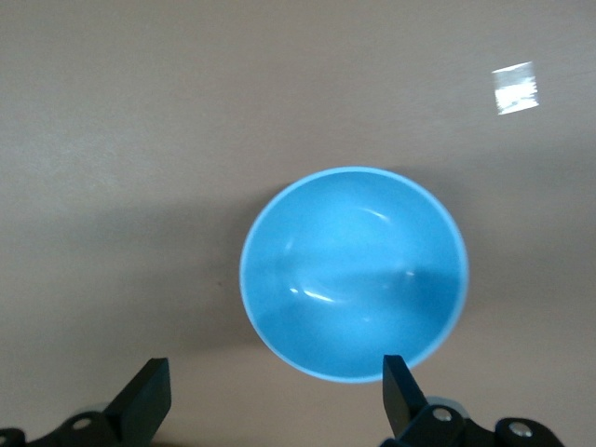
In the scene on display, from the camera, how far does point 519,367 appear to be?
279 mm

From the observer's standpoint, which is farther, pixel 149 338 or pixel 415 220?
pixel 149 338

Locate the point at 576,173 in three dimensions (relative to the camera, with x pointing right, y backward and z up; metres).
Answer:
(0.194, -0.251, 0.038)

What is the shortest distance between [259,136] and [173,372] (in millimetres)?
201

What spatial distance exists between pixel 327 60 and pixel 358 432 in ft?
0.95

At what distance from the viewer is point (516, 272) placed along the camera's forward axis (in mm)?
266

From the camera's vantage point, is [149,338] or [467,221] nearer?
[467,221]

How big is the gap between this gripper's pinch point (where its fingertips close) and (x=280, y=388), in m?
0.14

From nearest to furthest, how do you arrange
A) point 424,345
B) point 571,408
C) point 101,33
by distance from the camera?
point 424,345 < point 101,33 < point 571,408

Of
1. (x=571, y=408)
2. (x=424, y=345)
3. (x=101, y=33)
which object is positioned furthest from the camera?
(x=571, y=408)

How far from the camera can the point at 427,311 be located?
23.3cm

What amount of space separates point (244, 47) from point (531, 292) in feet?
0.90

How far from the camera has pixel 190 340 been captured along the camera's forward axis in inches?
11.32

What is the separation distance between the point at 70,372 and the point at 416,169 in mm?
321

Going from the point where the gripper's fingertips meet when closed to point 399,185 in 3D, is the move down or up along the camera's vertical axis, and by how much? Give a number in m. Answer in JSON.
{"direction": "up", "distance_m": 0.086}

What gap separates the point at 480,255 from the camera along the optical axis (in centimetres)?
26.5

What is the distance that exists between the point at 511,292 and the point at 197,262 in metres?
0.24

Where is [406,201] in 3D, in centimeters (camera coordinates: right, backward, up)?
(6.4, -22.0, 1.6)

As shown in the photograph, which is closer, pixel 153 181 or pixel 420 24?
pixel 420 24

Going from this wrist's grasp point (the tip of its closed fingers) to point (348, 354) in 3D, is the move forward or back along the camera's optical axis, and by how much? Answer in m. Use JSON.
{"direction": "forward", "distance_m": 0.079}

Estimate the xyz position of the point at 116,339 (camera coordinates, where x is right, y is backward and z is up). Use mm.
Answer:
(-149, -291, -91)

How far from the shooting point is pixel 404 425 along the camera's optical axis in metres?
0.12

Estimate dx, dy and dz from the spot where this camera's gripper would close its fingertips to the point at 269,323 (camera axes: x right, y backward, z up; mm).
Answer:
(-10, -66, 1)

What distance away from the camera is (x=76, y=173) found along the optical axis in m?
0.27

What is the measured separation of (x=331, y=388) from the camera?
290 millimetres

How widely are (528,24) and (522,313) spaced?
0.20 metres

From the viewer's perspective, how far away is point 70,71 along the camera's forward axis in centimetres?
25.4
